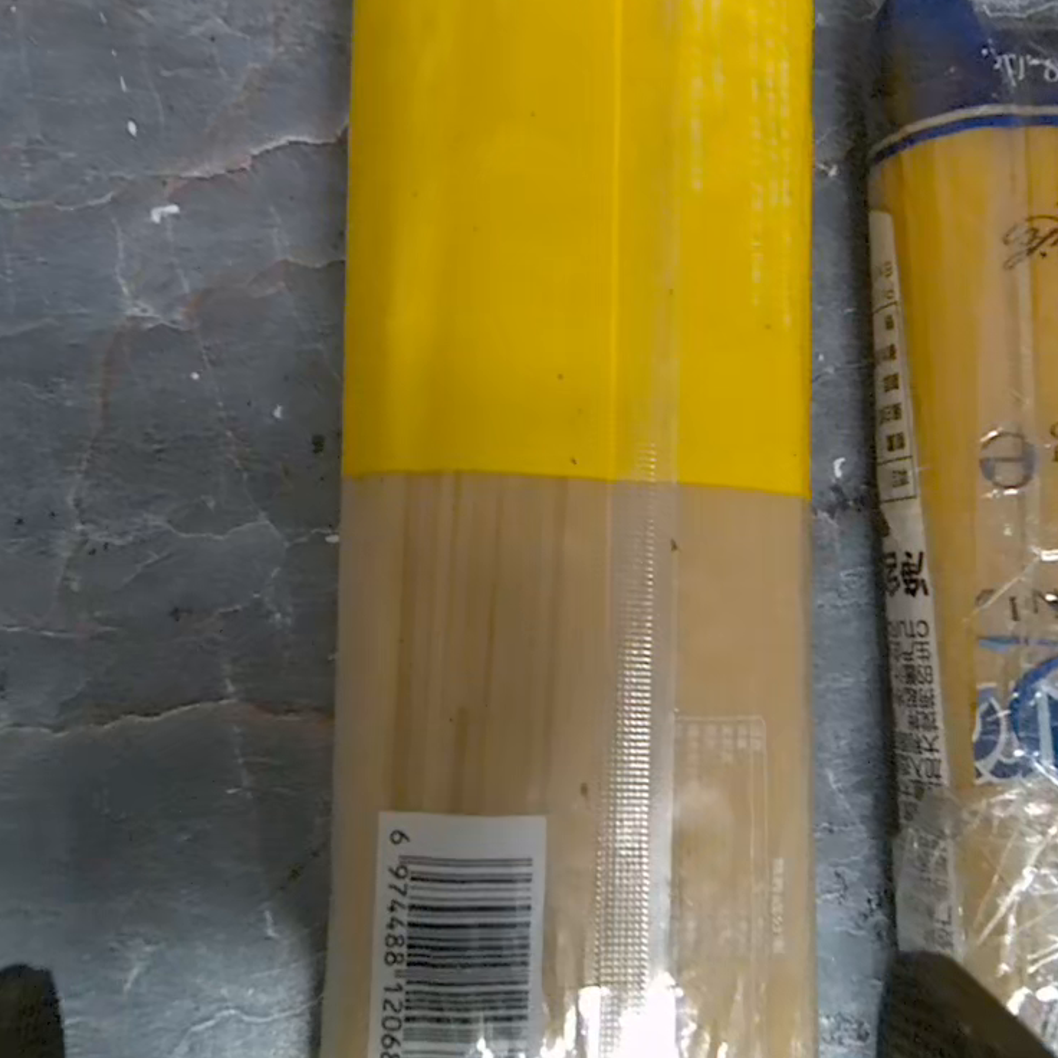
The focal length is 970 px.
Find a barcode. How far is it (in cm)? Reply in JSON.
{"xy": [454, 868], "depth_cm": 13.7}
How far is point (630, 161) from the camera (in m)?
0.154
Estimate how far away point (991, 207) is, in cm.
17.3
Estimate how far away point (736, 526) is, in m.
0.153
